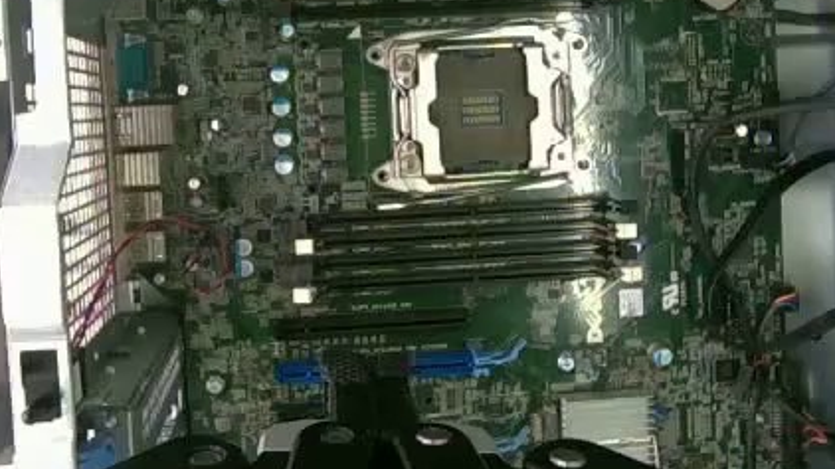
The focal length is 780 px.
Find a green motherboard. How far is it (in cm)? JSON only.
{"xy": [329, 113], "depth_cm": 35.5}
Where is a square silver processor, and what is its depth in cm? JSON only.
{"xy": [479, 107], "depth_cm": 35.9}
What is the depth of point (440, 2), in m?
0.36
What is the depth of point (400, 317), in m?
0.36
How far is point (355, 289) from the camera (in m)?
0.36
